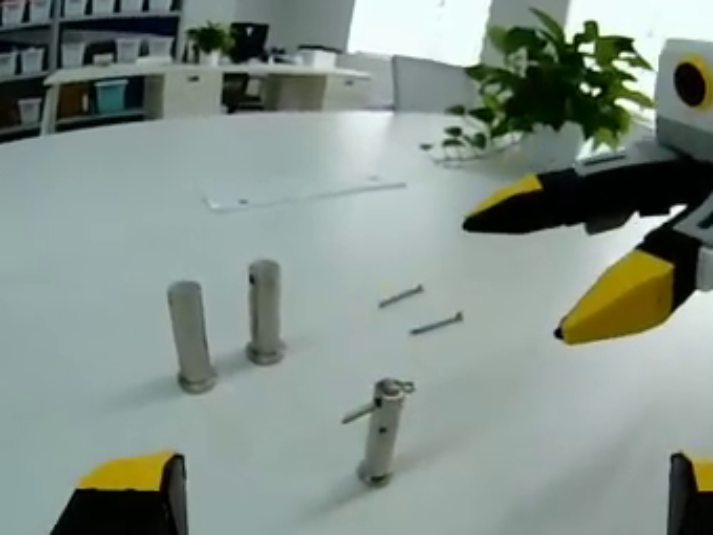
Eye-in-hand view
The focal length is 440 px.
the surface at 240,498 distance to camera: 19.0 centimeters
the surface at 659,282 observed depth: 12.5 centimeters
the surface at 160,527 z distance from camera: 7.4 centimeters
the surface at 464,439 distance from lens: 23.7 centimeters
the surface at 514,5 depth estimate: 252.4 centimeters
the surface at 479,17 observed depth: 291.1 centimeters
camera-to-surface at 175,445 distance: 21.1 centimeters
